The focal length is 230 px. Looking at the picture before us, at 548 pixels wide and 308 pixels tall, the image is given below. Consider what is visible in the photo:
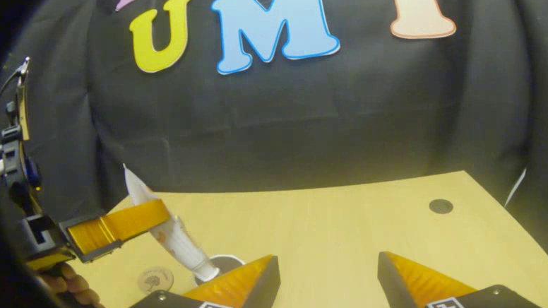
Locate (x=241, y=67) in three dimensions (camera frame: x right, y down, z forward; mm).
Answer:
(-108, -283, 621)

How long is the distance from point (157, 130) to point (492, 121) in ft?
3.690

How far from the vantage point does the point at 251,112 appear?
65.7 cm

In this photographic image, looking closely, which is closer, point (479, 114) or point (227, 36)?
point (479, 114)

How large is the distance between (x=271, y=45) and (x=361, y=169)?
47.3cm

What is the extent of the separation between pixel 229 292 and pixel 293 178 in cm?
59.1

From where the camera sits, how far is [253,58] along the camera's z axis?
1.966ft

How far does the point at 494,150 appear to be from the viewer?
1.379 ft

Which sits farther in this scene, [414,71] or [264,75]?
[264,75]

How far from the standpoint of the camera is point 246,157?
712 millimetres

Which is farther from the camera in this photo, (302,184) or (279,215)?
(302,184)

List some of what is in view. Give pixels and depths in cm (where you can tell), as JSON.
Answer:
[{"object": "light wooden desk", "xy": [333, 223], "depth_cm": 44.3}, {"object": "coaster", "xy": [155, 279]}]

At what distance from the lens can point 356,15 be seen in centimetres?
46.2

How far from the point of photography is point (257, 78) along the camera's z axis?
61.5cm

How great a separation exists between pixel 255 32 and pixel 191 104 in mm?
330

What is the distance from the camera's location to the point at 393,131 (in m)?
0.532

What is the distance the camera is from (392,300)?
0.292 feet

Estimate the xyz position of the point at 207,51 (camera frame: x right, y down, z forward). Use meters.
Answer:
(-0.229, -0.358, 0.638)
